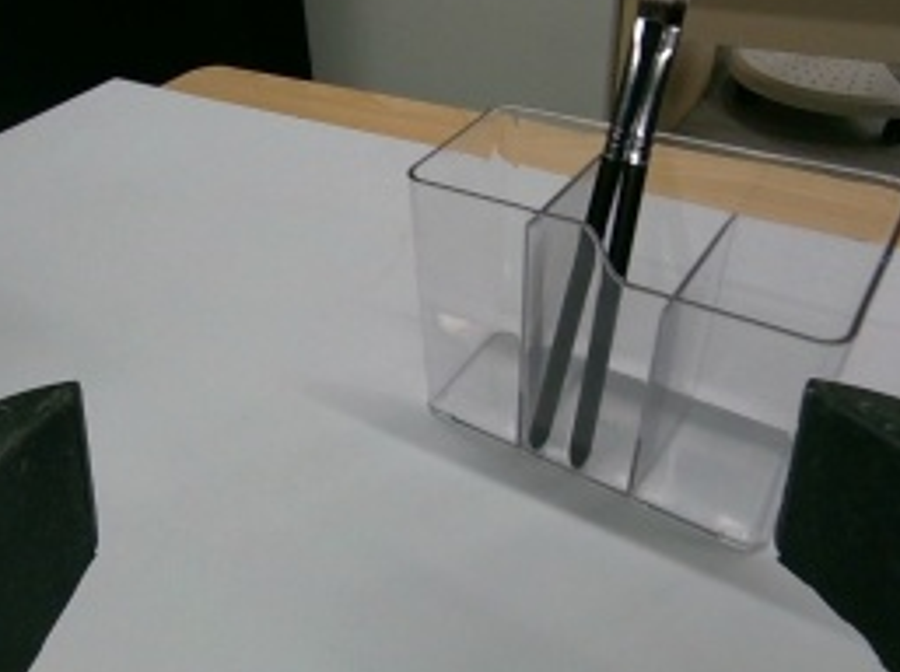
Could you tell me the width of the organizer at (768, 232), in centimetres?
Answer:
~12.4 centimetres.
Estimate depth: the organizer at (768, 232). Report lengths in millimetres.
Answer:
~235 millimetres.
